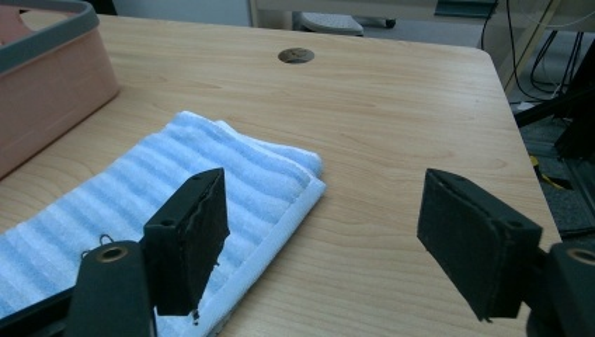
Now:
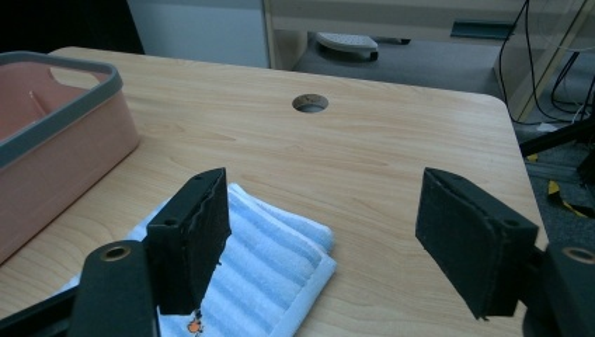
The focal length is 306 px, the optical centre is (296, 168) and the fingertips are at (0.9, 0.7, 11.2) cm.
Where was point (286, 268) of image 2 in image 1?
[274, 188]
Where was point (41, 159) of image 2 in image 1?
[10, 88]
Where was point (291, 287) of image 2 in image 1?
[279, 204]
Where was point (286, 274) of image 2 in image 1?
[275, 194]
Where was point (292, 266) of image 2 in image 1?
[280, 186]
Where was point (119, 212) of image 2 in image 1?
[99, 152]
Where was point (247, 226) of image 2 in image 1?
[234, 155]
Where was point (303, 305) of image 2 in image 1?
[292, 219]
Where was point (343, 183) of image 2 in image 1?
[330, 121]
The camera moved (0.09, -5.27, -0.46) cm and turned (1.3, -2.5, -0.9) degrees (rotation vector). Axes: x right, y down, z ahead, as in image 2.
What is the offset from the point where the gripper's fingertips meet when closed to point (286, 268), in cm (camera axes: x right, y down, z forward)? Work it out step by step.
Match in image 1: (274, 188)
Lens distortion: small
Without the rotation = (274, 188) rotated by (-1.3, 2.5, 0.9) degrees = (287, 195)
Shift in y = 195 - 268 = -73 px
Pixels from centre = 195 - 168 = 27 px
Depth = (focal length * move down - pixels from centre * move ahead) / shift = (306 * (-5.27) - 27 * (-0.46)) / (-73) = (-1612.62 - (-12.42)) / (-73) = -1600.2 / (-73) = 21.9 cm
Right of the camera = (x - centre x) * depth / focal length = (286 - 296) * 21.9 / 306 = -0.7 cm
Down from the camera = (y - centre y) * depth / focal length = (268 - 168) * 21.9 / 306 = 7.2 cm
From the fingertips = (right, down, depth) - fingertips = (-0.7, 7.2, 21.9) - (0.9, 0.7, 11.2) = (-1.6, 6.5, 10.7) cm
Between the fingers? no
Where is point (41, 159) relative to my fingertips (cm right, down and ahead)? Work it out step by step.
Match in image 1: (10, 88)
Lens distortion: small
Without the rotation = (10, 88) rotated by (-1.3, 2.5, 0.9) degrees = (37, 94)
Shift in y = 94 - 159 = -65 px
Pixels from centre = 94 - 168 = -74 px
Depth = (focal length * move down - pixels from centre * move ahead) / shift = (306 * (-5.27) - (-74) * (-0.46)) / (-65) = (-1612.62 - 34.04) / (-65) = -1646.66 / (-65) = 25.3 cm
Right of the camera: about -21.4 cm
Down from the camera: about -0.7 cm
From the fingertips = (right, down, depth) - fingertips = (-21.4, -0.7, 25.3) - (0.9, 0.7, 11.2) = (-22.3, -1.4, 14.1) cm
Between the fingers? no
